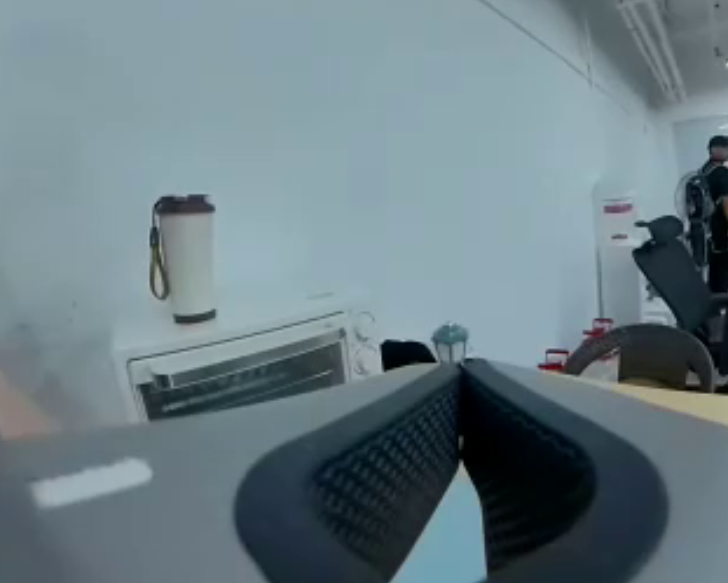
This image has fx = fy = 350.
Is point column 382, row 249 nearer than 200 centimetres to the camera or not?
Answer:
yes
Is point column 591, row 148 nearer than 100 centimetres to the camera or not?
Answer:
no
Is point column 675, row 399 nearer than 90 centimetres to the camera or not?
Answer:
yes
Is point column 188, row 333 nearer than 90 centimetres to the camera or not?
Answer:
yes
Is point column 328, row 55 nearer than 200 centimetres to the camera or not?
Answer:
yes
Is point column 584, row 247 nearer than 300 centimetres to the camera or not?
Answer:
yes
